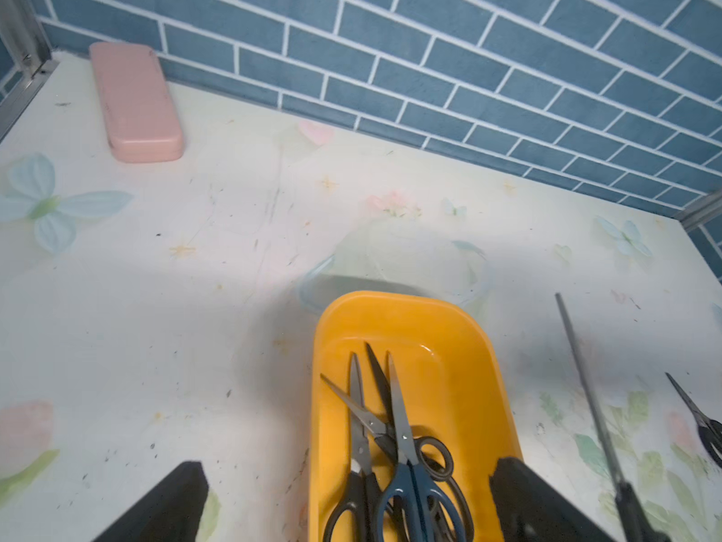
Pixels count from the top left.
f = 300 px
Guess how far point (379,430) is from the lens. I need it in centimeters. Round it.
26
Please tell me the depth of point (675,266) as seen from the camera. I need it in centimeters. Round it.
59
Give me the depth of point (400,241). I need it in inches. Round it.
16
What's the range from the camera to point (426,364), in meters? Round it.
0.32
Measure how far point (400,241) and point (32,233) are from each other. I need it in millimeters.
368
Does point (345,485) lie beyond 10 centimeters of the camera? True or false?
True.
